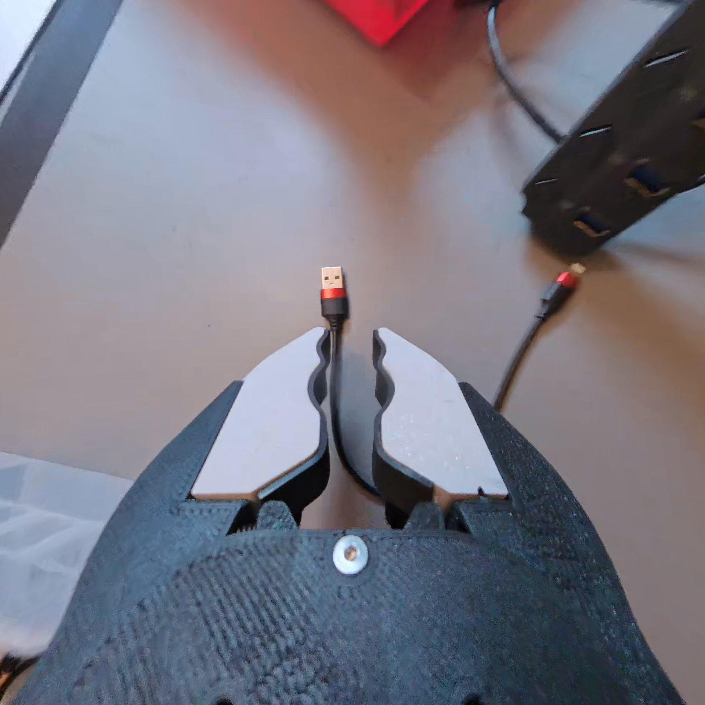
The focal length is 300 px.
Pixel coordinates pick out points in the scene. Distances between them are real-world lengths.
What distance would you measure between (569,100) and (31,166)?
34.3 centimetres

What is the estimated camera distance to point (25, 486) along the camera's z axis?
0.152 metres

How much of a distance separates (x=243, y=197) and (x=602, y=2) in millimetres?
228

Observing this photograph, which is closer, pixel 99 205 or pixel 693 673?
pixel 693 673

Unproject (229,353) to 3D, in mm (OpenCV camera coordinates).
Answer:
(-74, 1, 179)

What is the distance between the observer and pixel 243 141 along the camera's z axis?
0.186 metres

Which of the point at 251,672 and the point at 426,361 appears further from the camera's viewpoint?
the point at 426,361

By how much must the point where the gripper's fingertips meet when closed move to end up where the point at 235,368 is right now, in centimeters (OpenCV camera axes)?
(-7.0, 1.8, 3.4)

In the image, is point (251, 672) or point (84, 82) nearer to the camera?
point (251, 672)

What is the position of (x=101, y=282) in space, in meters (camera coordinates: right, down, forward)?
(-0.163, -0.046, 0.192)

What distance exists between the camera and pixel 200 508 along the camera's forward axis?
2.37 inches

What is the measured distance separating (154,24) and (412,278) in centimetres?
24.6

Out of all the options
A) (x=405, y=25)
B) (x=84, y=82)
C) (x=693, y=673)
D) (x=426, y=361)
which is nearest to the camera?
(x=426, y=361)

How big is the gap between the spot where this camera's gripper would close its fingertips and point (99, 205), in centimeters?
19.6

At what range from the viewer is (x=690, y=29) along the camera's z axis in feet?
0.282

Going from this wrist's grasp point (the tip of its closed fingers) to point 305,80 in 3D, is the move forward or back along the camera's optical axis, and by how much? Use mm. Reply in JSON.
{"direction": "forward", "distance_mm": 39}

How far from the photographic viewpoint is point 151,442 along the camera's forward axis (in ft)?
0.597

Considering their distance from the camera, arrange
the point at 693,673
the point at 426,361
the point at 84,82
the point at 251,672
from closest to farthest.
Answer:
the point at 251,672, the point at 426,361, the point at 693,673, the point at 84,82

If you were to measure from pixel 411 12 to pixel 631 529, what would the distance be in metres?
0.293

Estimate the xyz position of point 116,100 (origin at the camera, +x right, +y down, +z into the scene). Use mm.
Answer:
(-158, -169, 199)

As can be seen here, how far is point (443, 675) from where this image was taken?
1.51 inches

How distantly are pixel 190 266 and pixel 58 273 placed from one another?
0.095 metres

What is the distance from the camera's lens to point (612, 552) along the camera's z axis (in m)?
0.147

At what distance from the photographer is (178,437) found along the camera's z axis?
75mm

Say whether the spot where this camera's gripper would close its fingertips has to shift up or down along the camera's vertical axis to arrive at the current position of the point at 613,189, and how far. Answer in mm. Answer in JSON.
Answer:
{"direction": "up", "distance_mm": 57}

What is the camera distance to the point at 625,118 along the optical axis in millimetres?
105

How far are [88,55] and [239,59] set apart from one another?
0.365 ft
